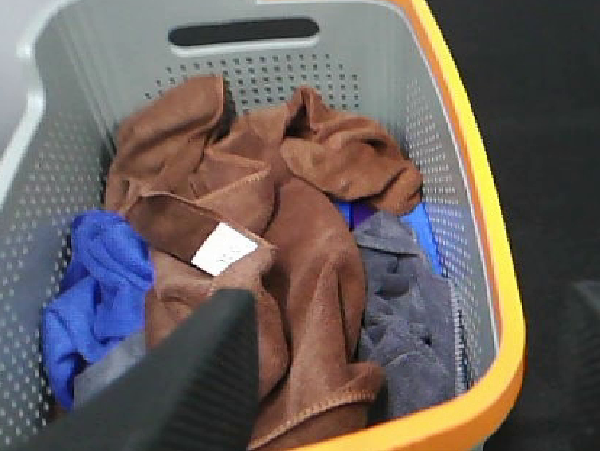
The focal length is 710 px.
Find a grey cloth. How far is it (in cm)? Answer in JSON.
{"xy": [418, 364], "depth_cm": 38.3}
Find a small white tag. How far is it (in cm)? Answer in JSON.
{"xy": [223, 253], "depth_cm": 41.4}
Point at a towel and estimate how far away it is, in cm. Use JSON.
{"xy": [280, 226], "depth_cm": 48.2}
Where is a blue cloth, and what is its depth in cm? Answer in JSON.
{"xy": [97, 276], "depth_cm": 45.3}
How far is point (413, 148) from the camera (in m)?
0.549
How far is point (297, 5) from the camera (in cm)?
53.7
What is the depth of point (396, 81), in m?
0.560
